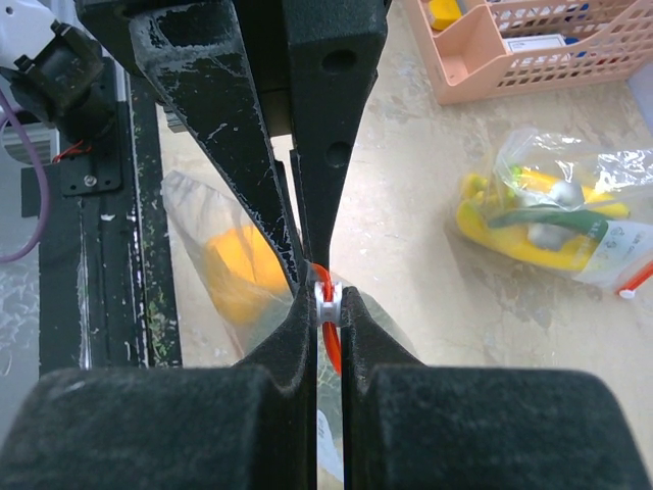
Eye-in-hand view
[INFO] camera-to-surface at (x=607, y=351) distance (cm): 49
[INFO] camera-to-surface at (x=265, y=175) distance (cm): 12
[INFO] camera-to-surface at (x=425, y=68) distance (cm): 59
[INFO] camera-to-surface at (x=37, y=112) distance (cm): 42
[INFO] camera-to-surface at (x=220, y=140) distance (cm): 10
[INFO] camera-to-surface at (x=215, y=21) distance (cm): 8
[INFO] measured distance the surface at (x=607, y=351) to the surface at (x=497, y=279) (cm): 16
[INFO] measured depth of the surface at (x=497, y=279) (cm): 51
